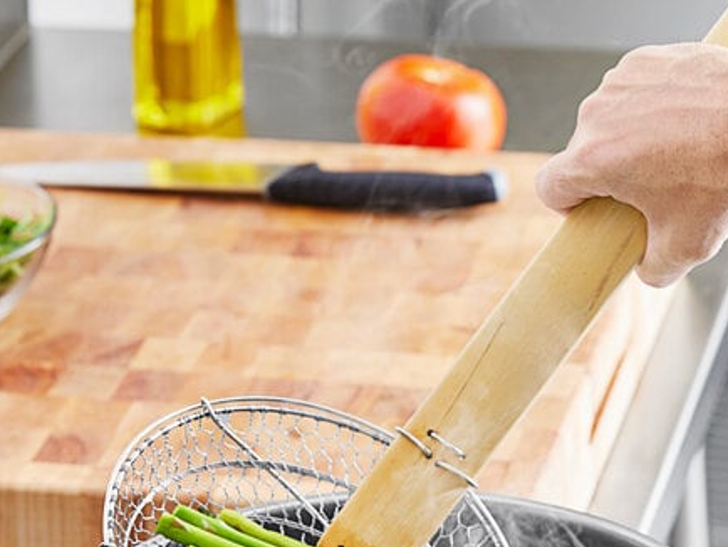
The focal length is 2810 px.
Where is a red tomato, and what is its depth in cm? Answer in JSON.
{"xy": [430, 104], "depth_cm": 181.5}
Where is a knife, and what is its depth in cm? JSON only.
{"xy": [272, 183], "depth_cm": 170.1}
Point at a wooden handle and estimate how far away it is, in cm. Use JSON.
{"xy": [561, 294], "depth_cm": 115.0}
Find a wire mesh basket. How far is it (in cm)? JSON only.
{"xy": [294, 502], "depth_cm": 119.4}
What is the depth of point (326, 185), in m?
1.70
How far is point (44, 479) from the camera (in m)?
1.35
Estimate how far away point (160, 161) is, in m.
1.76
